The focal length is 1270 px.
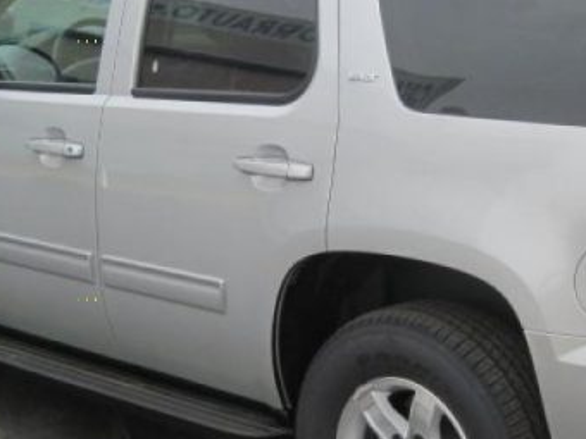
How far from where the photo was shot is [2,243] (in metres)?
4.42

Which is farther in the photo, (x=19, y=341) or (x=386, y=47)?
(x=19, y=341)

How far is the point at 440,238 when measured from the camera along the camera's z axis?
3.10 meters

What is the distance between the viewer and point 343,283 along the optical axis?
12.0ft

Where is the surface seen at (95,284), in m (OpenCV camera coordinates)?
(-0.62, 0.21, 4.09)

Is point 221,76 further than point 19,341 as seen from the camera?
No

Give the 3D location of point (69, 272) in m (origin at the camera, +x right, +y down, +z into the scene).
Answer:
(-0.71, 0.17, 4.18)

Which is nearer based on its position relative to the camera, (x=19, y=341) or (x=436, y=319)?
(x=436, y=319)

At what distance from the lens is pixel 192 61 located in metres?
3.84

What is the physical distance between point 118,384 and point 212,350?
0.47 meters

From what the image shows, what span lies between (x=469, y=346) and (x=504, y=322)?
0.57ft

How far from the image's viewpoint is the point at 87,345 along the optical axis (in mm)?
4273

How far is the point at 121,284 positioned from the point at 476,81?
4.66 feet

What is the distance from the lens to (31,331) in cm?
450

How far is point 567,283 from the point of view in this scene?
287 centimetres

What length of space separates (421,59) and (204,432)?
4.33 feet

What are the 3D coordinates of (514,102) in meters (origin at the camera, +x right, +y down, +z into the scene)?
(0.53, -0.28, 3.04)

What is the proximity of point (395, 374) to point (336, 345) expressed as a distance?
0.22 metres

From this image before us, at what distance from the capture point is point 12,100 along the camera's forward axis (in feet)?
14.4

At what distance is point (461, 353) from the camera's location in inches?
122

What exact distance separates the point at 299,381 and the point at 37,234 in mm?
1100
